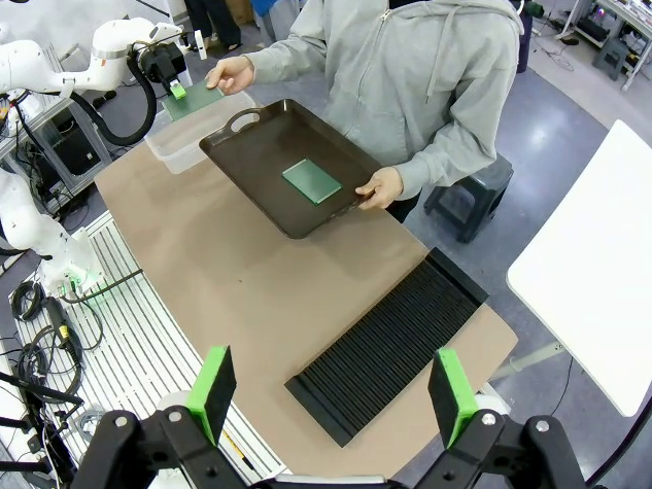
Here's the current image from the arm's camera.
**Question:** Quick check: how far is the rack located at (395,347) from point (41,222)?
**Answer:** approximately 94.1 cm

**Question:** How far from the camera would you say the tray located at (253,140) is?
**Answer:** approximately 87.3 cm

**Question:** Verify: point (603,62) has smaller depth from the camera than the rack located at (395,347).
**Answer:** no

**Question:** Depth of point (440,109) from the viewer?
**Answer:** approximately 78.0 cm

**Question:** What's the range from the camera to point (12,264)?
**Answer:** approximately 186.0 cm

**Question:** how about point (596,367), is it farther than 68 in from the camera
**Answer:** no

